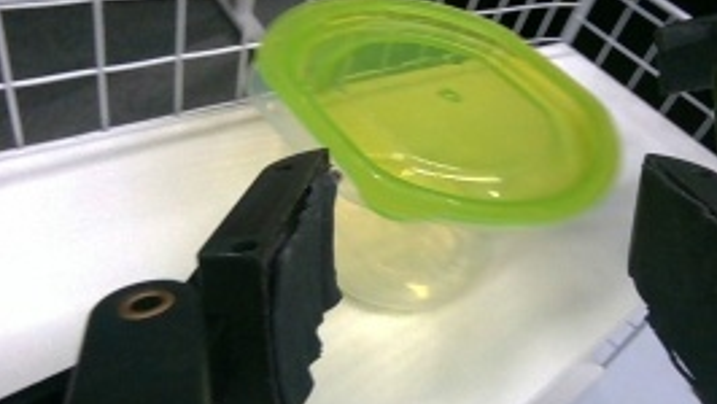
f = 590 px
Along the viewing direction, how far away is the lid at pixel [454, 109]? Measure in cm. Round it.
Looks like 19 cm.

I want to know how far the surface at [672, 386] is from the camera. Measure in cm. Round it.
Roughly 44 cm.

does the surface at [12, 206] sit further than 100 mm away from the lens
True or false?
True.

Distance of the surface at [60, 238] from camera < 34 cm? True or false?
True.

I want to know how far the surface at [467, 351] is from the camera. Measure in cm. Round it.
Approximately 18 cm.

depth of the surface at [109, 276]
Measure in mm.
It's about 176 mm away.

